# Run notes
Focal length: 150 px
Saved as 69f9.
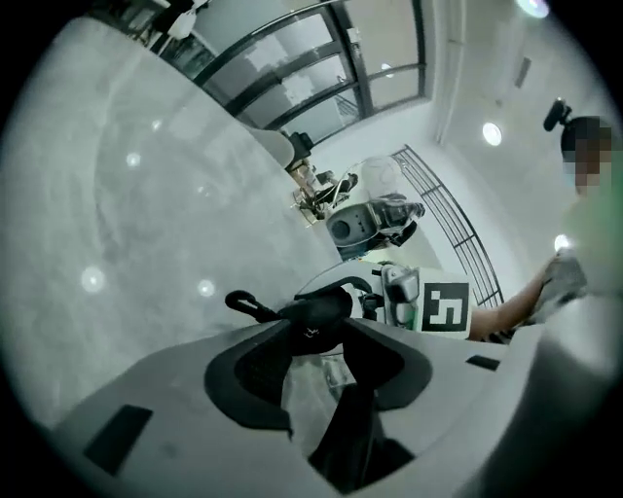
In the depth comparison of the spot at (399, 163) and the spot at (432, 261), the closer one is the spot at (399, 163).
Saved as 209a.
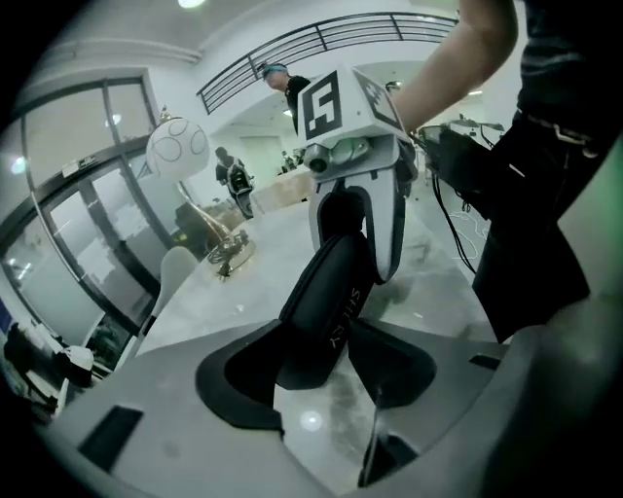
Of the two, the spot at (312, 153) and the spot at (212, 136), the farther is the spot at (212, 136).
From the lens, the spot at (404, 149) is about 0.103 m away.
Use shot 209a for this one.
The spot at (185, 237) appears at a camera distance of 1.950 m.
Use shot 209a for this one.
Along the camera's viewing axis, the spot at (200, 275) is 0.375 m out.
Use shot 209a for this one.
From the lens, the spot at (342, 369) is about 0.124 m away.
